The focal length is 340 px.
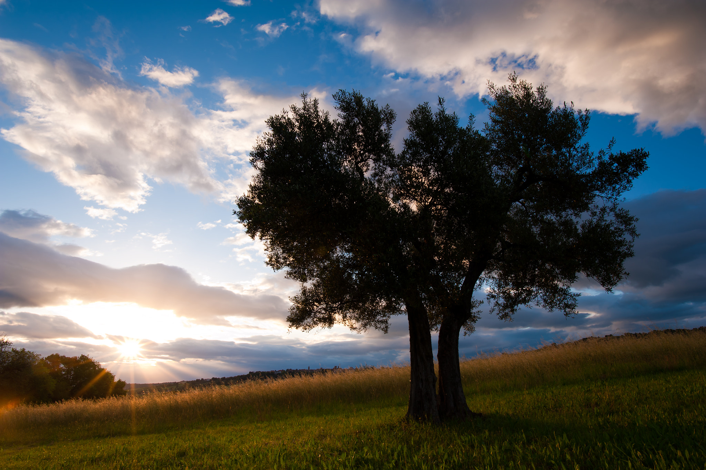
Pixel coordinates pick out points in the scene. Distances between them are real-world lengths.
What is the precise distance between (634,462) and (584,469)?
1.08 metres

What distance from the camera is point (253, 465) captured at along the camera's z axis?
9.71m

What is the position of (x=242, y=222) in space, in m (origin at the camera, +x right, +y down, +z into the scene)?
(-4.45, -0.49, 13.82)

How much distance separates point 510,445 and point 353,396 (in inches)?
725

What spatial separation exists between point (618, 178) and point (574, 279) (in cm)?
477

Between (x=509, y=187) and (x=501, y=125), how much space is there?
4.87 meters

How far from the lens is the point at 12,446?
797 inches

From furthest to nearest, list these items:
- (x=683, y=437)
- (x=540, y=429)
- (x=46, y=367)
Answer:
(x=46, y=367) → (x=540, y=429) → (x=683, y=437)

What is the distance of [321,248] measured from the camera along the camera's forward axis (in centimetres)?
1343

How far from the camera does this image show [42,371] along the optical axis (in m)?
52.5

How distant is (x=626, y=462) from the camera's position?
7.32 metres

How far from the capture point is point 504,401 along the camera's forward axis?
57.1 ft

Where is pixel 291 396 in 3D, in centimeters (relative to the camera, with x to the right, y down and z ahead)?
(-470, 1233, 2622)

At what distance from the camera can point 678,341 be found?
82.2 ft

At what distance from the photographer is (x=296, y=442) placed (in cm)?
1245

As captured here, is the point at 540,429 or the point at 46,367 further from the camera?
the point at 46,367

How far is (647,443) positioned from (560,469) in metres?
2.92

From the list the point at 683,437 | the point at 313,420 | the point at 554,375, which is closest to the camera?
the point at 683,437

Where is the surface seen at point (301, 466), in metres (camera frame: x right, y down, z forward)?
(-1.37, 6.13, 9.09)

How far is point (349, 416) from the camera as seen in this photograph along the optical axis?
62.4 feet

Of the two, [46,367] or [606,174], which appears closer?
[606,174]

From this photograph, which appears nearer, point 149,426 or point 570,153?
point 570,153

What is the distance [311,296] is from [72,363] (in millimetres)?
69440
